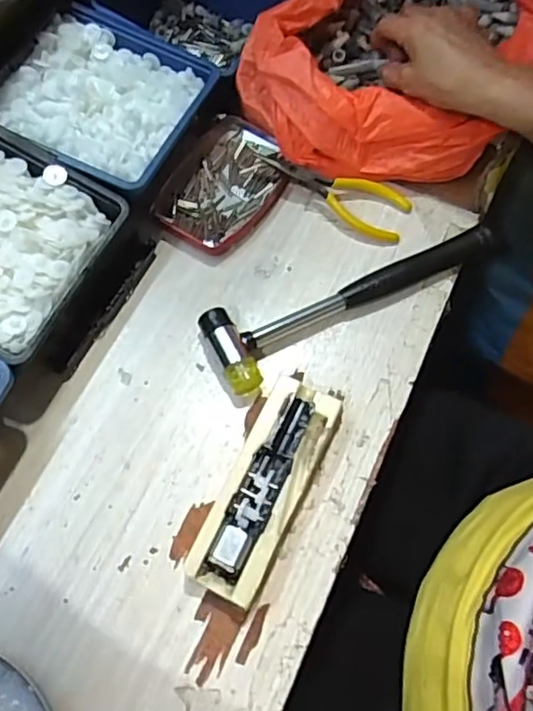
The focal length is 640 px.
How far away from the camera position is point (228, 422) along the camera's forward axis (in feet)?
1.417

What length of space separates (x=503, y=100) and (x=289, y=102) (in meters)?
0.153

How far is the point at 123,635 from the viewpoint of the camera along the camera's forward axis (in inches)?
14.80

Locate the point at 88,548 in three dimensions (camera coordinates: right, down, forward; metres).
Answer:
(-0.110, 0.118, 0.395)

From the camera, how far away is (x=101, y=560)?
1.288 ft

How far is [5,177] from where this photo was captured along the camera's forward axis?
16.55 inches

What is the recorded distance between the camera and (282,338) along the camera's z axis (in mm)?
452

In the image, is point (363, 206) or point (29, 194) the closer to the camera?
point (29, 194)

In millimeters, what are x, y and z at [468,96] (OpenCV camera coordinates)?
(141, -182, 443)

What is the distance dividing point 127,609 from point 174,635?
3.1cm

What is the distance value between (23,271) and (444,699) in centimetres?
37.6

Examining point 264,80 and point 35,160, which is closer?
point 35,160

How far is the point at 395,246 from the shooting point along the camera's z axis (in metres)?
0.488

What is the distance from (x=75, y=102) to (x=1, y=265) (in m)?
0.149

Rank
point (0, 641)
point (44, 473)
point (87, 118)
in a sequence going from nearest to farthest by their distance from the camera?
point (0, 641) → point (44, 473) → point (87, 118)

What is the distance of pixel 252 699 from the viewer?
36.9 cm

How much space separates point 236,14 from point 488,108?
25.5 centimetres

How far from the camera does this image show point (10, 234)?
0.410m

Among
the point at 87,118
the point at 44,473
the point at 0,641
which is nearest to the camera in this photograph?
the point at 0,641

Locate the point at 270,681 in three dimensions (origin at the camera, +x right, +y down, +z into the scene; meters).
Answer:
(0.002, 0.182, 0.373)

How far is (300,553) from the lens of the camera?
40.2 cm

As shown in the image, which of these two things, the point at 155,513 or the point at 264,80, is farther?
the point at 264,80

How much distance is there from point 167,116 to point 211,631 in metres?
0.363
